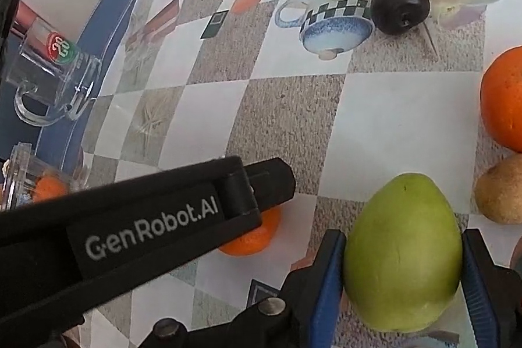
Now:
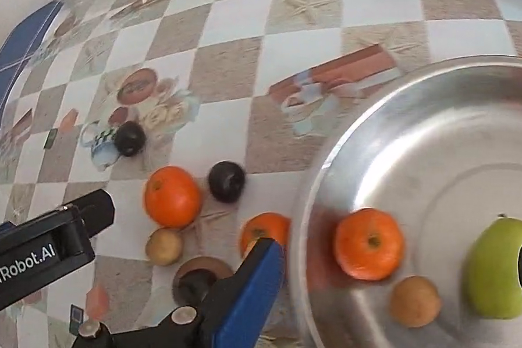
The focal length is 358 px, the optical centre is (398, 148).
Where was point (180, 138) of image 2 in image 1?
[497, 15]
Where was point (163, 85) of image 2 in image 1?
out of view
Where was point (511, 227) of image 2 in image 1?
out of view
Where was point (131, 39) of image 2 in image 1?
out of view
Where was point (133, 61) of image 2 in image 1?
out of view
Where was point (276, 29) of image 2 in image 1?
out of view
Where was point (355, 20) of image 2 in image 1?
out of view
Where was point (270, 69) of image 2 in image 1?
out of view
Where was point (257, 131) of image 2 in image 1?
out of view
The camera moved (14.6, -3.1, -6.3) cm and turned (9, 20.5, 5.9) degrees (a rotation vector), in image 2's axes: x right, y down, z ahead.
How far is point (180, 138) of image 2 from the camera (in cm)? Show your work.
In image 1: (497, 15)
Lens distortion: too large to triangulate
Depth by eye: about 23.1 cm
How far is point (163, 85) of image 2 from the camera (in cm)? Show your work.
In image 1: out of view, so can't triangulate
Depth by eye: about 25.5 cm
